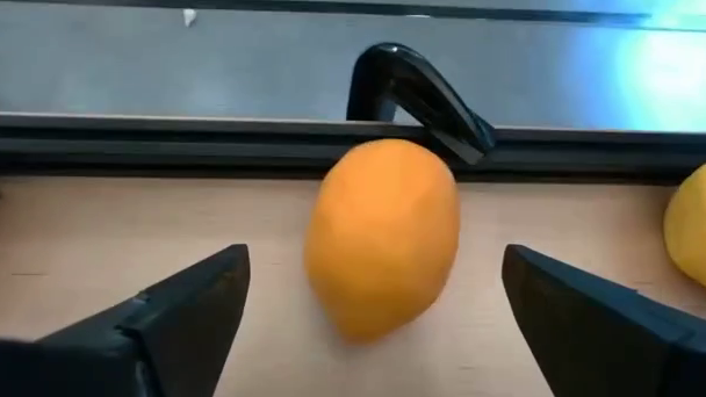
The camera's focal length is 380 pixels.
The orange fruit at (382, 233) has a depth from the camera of 127 mm.
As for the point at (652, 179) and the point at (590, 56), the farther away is the point at (590, 56).
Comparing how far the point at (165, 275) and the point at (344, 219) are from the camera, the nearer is the point at (344, 219).
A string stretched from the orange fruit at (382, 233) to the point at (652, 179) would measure 172 mm.
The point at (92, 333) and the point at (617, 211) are 228 mm apart.
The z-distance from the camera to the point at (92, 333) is 59 mm.
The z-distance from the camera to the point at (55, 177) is 179 mm.
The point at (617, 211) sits 199 mm from the camera.
